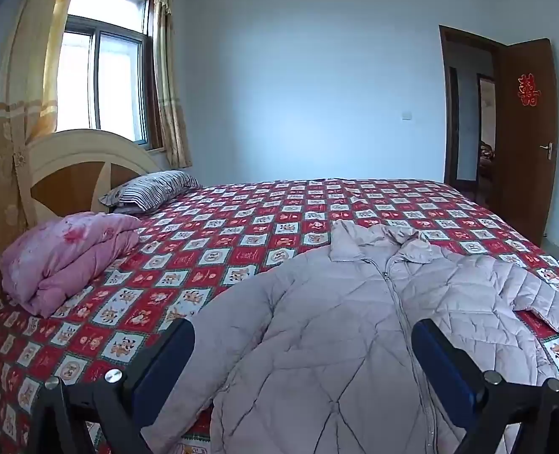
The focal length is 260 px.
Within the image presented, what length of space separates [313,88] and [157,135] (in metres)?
1.40

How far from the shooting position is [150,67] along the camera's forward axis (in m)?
1.61

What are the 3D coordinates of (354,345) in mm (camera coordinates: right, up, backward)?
(104, -165, -325)

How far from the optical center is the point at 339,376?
284mm

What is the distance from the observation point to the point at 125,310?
1.652ft

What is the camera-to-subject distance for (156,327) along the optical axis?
0.45 m

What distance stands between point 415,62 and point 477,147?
8.157ft

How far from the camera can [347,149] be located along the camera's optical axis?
2277 millimetres

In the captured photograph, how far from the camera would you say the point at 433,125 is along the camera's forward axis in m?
2.04

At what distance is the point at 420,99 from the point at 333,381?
253.1 cm

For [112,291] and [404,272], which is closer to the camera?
[404,272]

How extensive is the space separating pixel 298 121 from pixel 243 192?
46.93 inches

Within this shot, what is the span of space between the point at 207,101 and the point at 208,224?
72.04 inches

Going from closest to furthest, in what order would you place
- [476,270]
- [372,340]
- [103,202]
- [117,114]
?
[372,340], [476,270], [103,202], [117,114]

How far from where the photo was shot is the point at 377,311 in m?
0.39

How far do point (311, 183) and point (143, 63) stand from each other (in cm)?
167.0

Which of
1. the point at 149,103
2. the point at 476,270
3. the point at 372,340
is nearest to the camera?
the point at 372,340

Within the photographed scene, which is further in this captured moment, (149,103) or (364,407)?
(149,103)

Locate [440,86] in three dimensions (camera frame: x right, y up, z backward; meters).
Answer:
(1.491, 1.393, -1.871)

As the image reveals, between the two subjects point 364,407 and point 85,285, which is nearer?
point 364,407

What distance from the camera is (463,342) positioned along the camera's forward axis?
0.845 feet

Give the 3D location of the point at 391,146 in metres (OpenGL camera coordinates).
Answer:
(1.035, 0.770, -2.194)

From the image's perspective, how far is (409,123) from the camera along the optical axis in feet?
6.83
